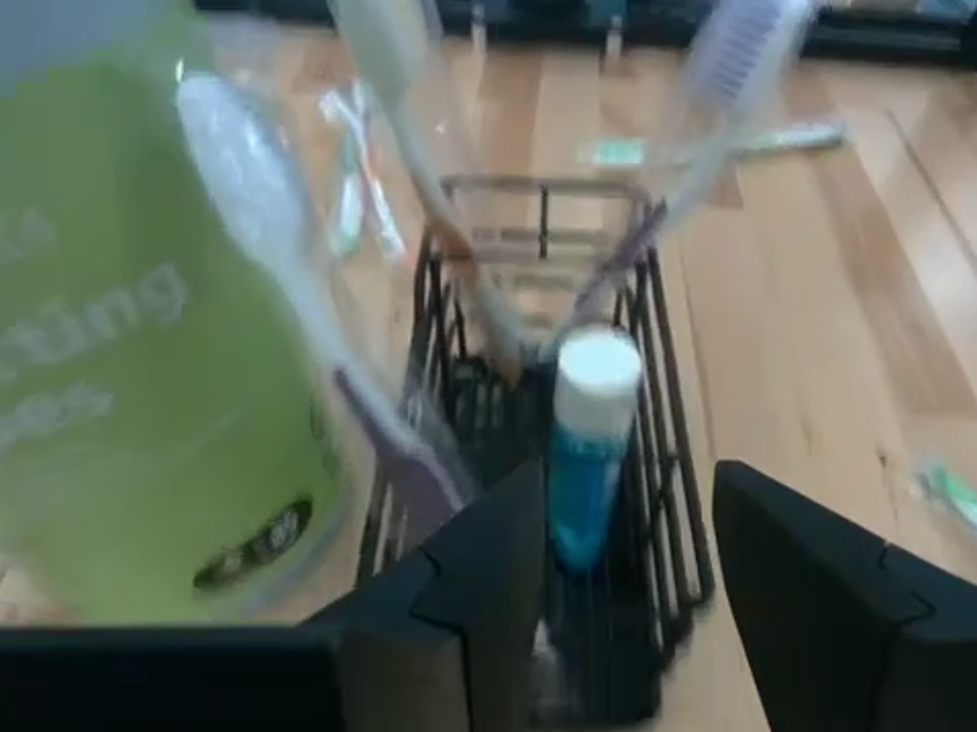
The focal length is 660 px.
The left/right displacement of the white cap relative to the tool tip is 0.4 centimetres to the left.
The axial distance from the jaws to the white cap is 6.9 centimetres.
